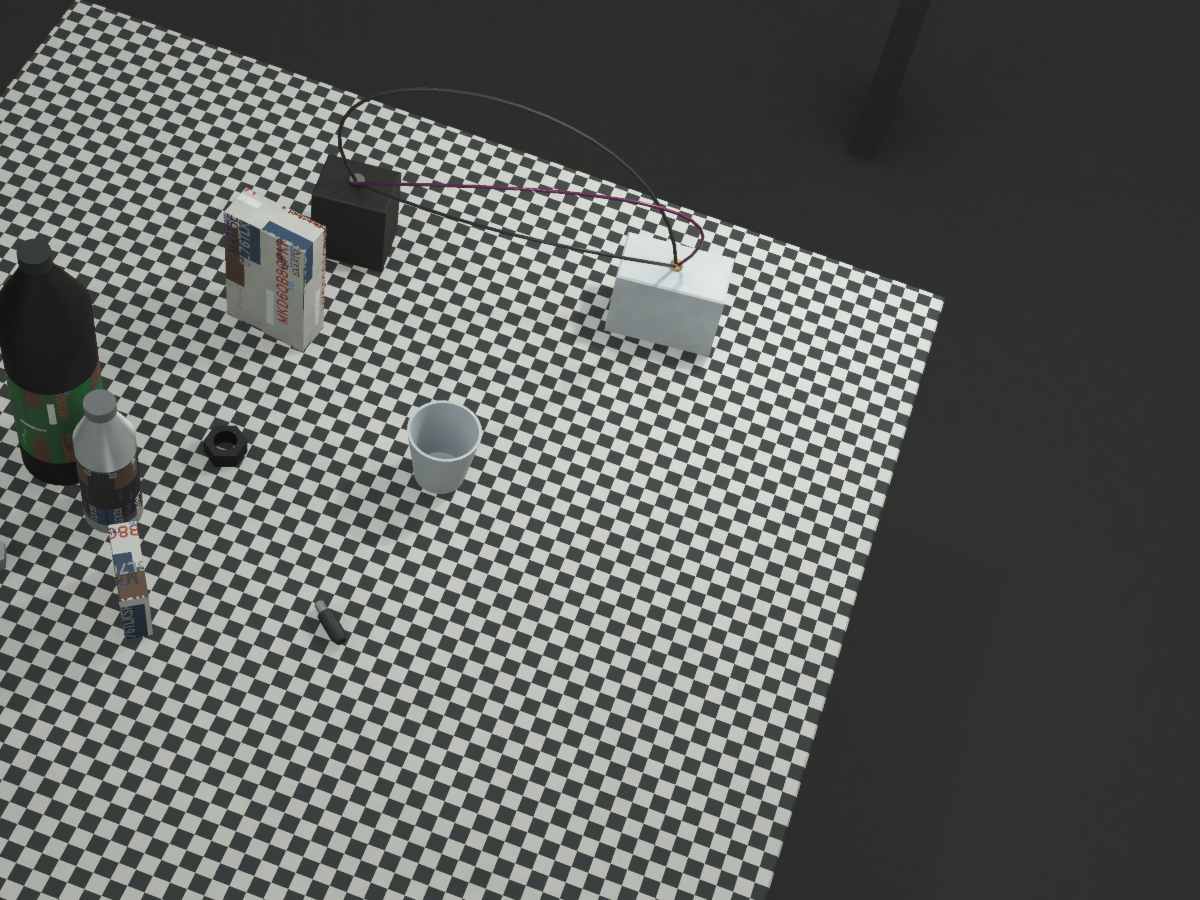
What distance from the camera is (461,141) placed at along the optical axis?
225.5 centimetres

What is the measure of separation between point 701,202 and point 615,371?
107.1 centimetres

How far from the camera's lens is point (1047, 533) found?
9.215 feet

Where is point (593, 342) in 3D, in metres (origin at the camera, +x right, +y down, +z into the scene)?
(-0.007, -0.120, 2.106)

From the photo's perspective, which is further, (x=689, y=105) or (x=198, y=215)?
(x=689, y=105)

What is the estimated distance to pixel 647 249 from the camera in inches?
81.40

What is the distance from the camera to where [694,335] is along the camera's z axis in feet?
6.860

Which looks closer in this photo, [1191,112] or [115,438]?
[115,438]

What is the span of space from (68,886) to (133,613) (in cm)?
25.9

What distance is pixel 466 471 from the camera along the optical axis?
6.389 ft

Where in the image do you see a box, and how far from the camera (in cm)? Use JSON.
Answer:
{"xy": [275, 269], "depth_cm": 195.3}

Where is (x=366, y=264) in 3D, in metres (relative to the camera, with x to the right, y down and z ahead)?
(-0.262, -0.208, 2.114)

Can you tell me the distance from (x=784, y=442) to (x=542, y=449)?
269 mm

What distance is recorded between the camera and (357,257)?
210.8 centimetres

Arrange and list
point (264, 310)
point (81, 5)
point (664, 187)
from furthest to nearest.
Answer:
1. point (664, 187)
2. point (81, 5)
3. point (264, 310)

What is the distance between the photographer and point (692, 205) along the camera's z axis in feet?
10.142

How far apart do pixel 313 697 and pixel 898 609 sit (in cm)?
113.1

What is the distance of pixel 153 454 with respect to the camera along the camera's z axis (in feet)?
6.370
